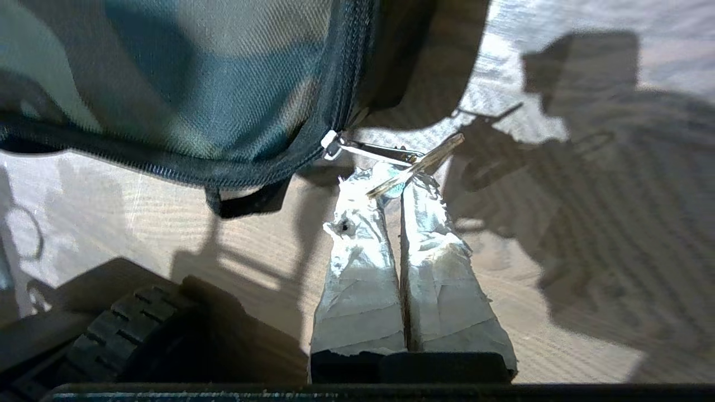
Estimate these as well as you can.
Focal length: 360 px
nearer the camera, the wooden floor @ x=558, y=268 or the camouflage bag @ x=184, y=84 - The camouflage bag.
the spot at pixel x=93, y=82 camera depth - 0.134 m.
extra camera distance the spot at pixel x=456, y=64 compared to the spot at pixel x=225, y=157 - 0.118 m.
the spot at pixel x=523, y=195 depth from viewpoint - 0.260 m.
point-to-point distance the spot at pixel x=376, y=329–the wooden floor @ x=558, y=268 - 0.244 m.
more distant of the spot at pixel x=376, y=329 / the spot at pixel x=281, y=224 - The spot at pixel x=281, y=224.
